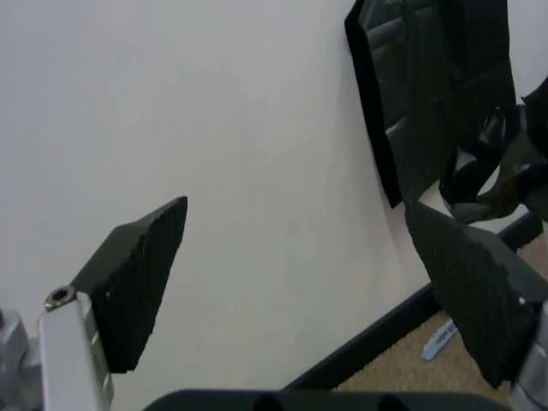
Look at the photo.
The range from the camera to the point at (202, 280) is 44 cm.
Relative to the camera, the point at (295, 38) sits at a depth of 45 cm.
As far as I can tell, the point at (52, 234) is 37 cm from the camera.
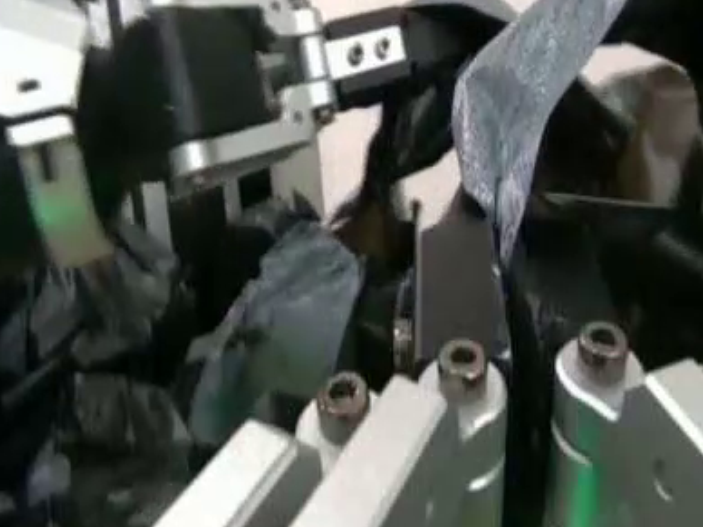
The range from the camera to the point at (122, 497) is 78 cm.
Relative to the camera, the point at (37, 53) sits at a depth of 16 cm.
As far as I can tell, the point at (13, 457) is 78 cm from the camera.
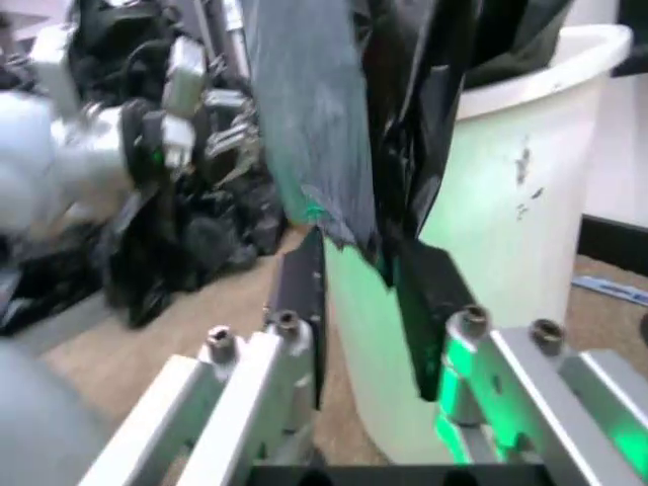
The range from the camera to the point at (188, 103) is 32 cm.
Relative to the camera, the point at (50, 47) sits at a depth of 28 cm.
As far as I can tell, the point at (224, 66) is 113 cm from the camera.
